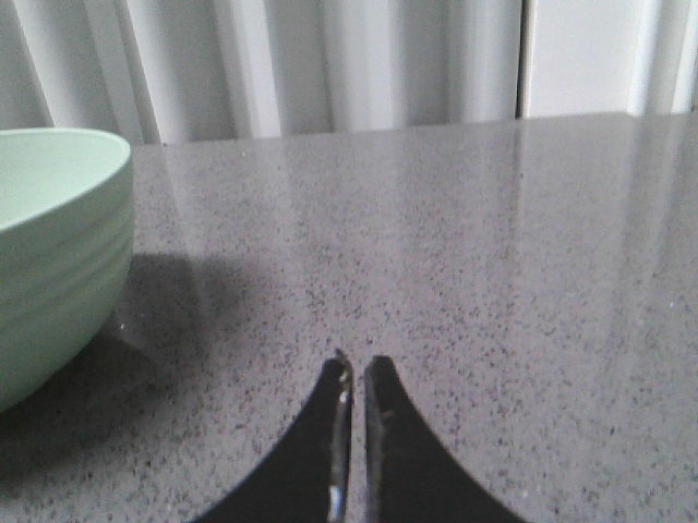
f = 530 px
<question>Depth of the surface at (71, 269) from the viewer, in cm?</question>
<answer>20.0 centimeters, roughly.</answer>
<question>Give me the range from the camera to the surface at (668, 106). Answer in cm.</question>
<answer>That's 60.7 centimeters.</answer>
<question>Kindly provide the distance between the surface at (295, 67) and the surface at (548, 474). Answer in cm.</question>
<answer>They're about 54.0 centimeters apart.</answer>
<question>Estimate the camera's range to the surface at (548, 474). Answer in cm.</question>
<answer>Depth: 18.7 centimeters.</answer>
<question>Would the surface at (74, 50) be farther from the viewpoint than the surface at (215, 286)?</question>
<answer>Yep</answer>
<question>Checking: how far is the surface at (295, 67) from my camera right now, in cm?</question>
<answer>62.1 centimeters from the camera.</answer>
<question>How far do you reckon the surface at (442, 338) is from the surface at (668, 106), in cm?</question>
<answer>The distance is about 50.9 centimeters.</answer>
<question>The surface at (442, 338) — depth, in cm?</question>
<answer>Estimated at 26.1 centimeters.</answer>
